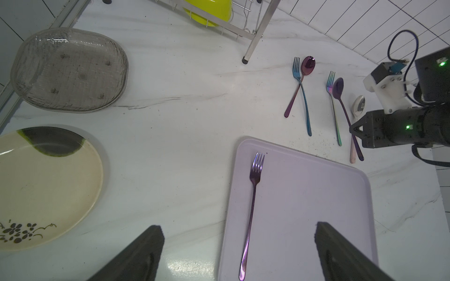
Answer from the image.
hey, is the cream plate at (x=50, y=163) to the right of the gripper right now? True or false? False
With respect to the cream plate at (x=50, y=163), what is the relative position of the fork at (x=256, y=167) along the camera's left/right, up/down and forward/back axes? Right: 12.5in; down: 0.9in; forward: 4.0in
